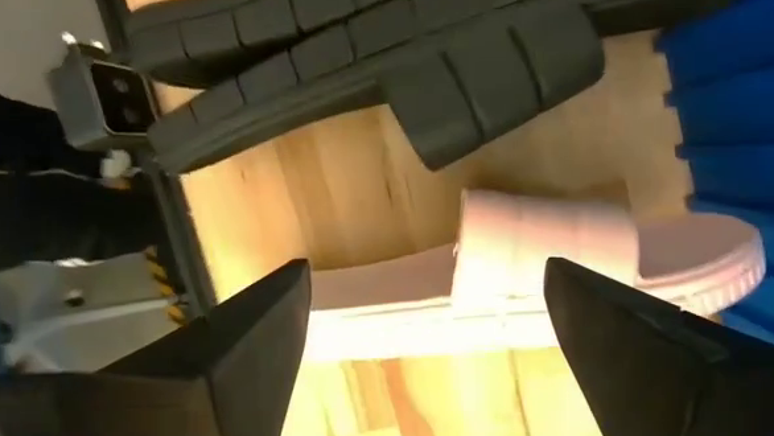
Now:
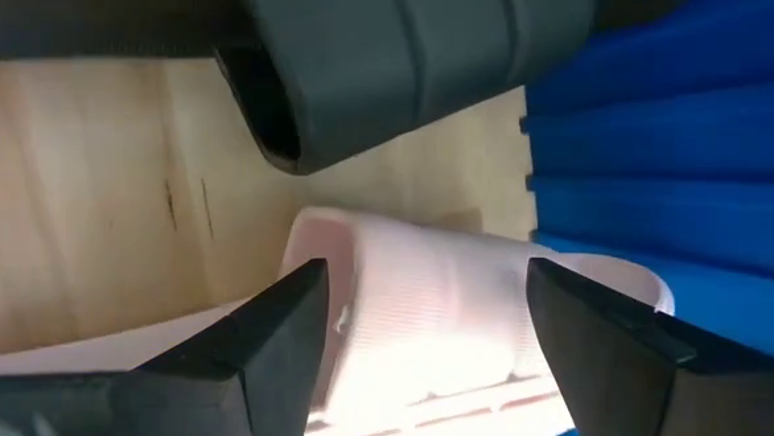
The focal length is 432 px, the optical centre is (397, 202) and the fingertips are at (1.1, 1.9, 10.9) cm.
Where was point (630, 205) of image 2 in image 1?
[758, 167]
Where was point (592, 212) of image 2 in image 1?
[732, 175]
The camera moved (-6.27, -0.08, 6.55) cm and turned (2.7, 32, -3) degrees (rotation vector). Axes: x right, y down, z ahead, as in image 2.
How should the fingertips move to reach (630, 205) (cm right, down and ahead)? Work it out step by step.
Match in image 1: (758, 167)
Lens distortion: small
Without the rotation = (758, 167) rotated by (-2.7, -32, 3) degrees = (457, 203)
Disparity in x = 457 - 630 = -173 px
Pixels from centre = 457 - 397 = 60 px
Depth = (focal length · move right - pixels from centre · move ahead) / disparity = (432 · (-6.27) - 60 · 6.55) / (-173) = (-2708.64 - 393) / (-173) = -3101.64 / (-173) = 17.9 cm
Right of the camera = (x - centre x) · depth / focal length = (630 - 397) · 17.9 / 432 = 9.7 cm
Down from the camera = (y - centre y) · depth / focal length = (205 - 202) · 17.9 / 432 = 0.1 cm
From the fingertips = (right, down, depth) - fingertips = (9.7, 0.1, 17.9) - (1.1, 1.9, 10.9) = (8.6, -1.8, 7.0) cm
Between the fingers? no
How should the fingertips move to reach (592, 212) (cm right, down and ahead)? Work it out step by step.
Match in image 1: (732, 175)
Lens distortion: small
Without the rotation = (732, 175) rotated by (-2.7, -32, 3) degrees = (441, 208)
Disparity in x = 441 - 592 = -151 px
Pixels from centre = 441 - 397 = 44 px
Depth = (focal length · move right - pixels from centre · move ahead) / disparity = (432 · (-6.27) - 44 · 6.55) / (-151) = (-2708.64 - 288.2) / (-151) = -2996.84 / (-151) = 19.8 cm
Right of the camera = (x - centre x) · depth / focal length = (592 - 397) · 19.8 / 432 = 8.9 cm
Down from the camera = (y - centre y) · depth / focal length = (212 - 202) · 19.8 / 432 = 0.5 cm
From the fingertips = (right, down, depth) - fingertips = (8.9, 0.5, 19.8) - (1.1, 1.9, 10.9) = (7.8, -1.4, 8.9) cm
Between the fingers? no
